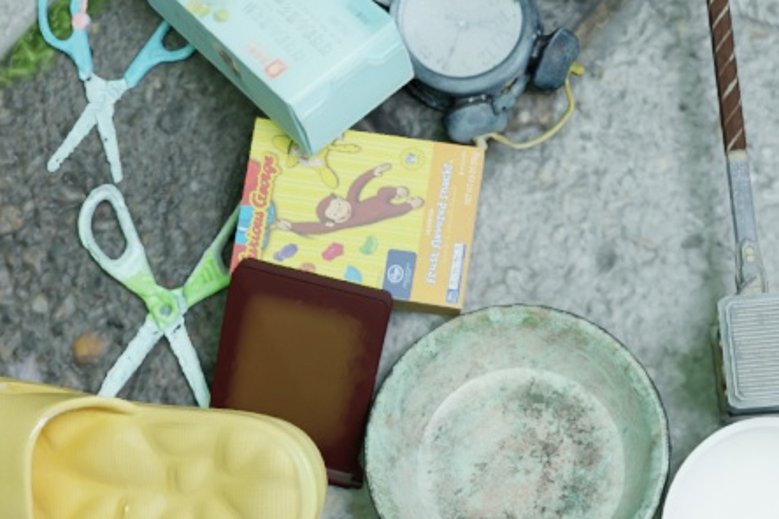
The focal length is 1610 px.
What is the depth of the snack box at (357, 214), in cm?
88.8
